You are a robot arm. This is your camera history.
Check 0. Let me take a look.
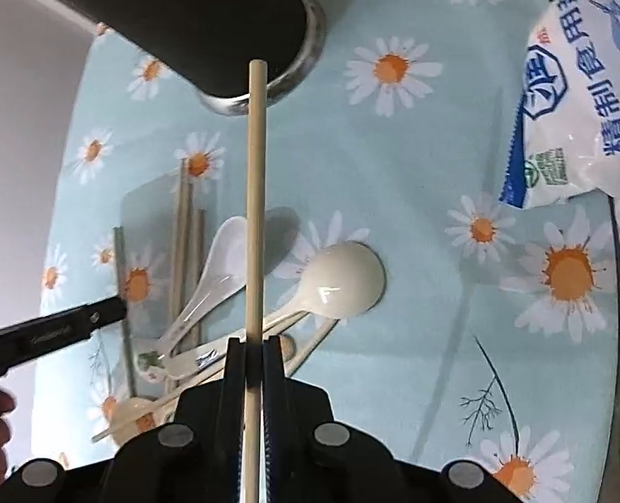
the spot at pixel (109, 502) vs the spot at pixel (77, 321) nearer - the spot at pixel (109, 502)
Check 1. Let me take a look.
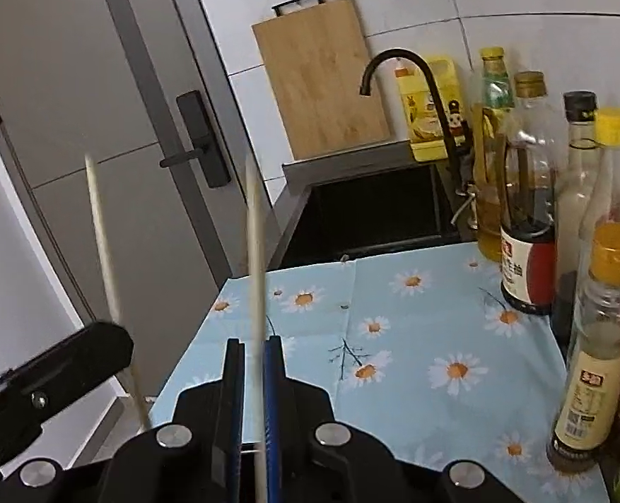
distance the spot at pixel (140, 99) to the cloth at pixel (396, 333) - 100.2 cm
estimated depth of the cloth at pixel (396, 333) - 50.2 cm
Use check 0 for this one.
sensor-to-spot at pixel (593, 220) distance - 18.9 cm
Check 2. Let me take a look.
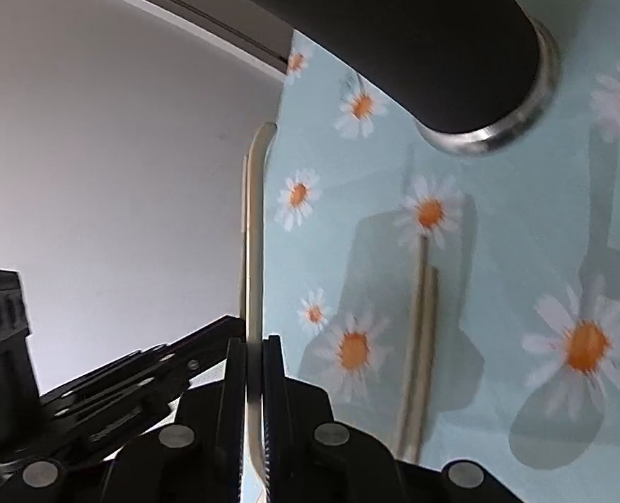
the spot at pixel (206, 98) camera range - 161.2 cm
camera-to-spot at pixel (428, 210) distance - 27.9 cm
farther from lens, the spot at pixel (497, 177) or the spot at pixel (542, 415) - the spot at pixel (497, 177)
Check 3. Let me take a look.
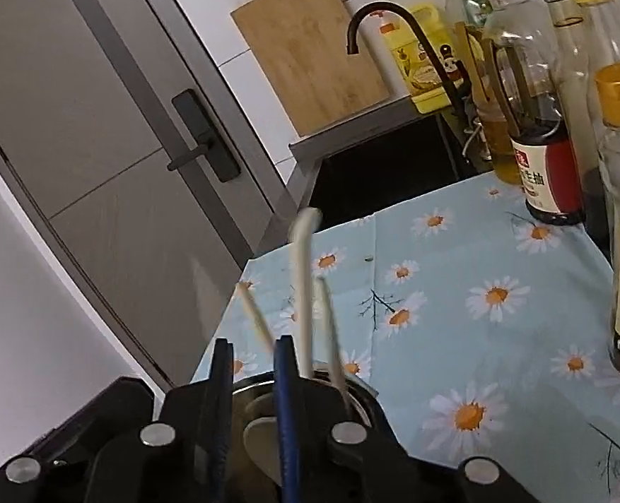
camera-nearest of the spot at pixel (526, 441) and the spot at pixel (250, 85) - the spot at pixel (526, 441)
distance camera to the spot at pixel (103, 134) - 118.1 cm
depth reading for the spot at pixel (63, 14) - 98.0 cm
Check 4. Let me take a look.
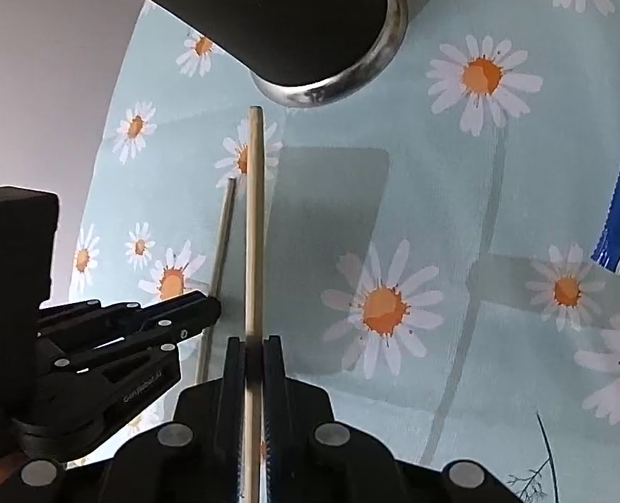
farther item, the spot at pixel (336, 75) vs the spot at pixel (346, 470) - the spot at pixel (336, 75)
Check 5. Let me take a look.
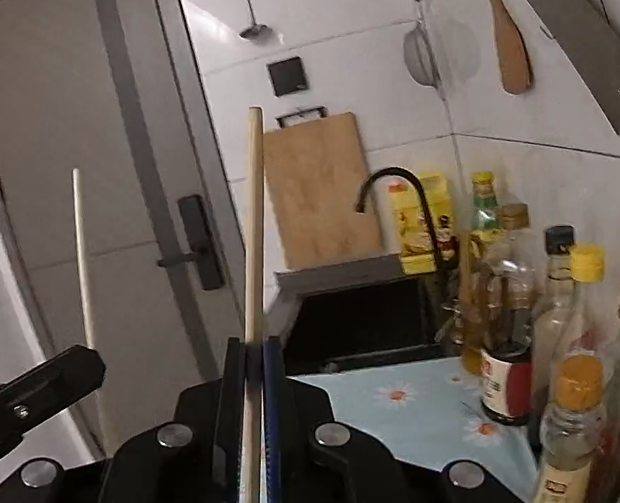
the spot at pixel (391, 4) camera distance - 95.0 cm
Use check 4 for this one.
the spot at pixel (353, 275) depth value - 22.8 cm
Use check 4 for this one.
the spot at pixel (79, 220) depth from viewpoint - 141.1 cm
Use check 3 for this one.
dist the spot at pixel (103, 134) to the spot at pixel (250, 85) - 50.0 cm
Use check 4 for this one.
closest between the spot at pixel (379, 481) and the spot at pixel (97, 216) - the spot at pixel (379, 481)
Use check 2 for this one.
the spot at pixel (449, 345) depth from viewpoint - 23.8 cm
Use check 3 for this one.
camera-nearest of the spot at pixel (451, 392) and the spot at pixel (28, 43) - the spot at pixel (451, 392)
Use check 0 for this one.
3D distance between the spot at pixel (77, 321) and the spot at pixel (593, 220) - 28.4 cm
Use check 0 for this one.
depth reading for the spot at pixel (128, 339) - 31.2 cm
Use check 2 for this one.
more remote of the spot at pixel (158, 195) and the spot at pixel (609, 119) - the spot at pixel (158, 195)
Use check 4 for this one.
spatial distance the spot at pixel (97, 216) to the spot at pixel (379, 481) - 37.2 cm
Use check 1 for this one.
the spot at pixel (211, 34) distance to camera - 99.6 cm
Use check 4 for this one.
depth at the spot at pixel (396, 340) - 20.9 cm
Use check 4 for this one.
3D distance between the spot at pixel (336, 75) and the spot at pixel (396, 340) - 15.4 cm
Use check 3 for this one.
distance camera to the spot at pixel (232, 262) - 136.7 cm
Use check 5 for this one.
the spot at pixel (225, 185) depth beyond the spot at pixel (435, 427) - 64.9 cm
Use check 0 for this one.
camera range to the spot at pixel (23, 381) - 116.9 cm
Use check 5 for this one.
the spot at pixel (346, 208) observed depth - 109.9 cm
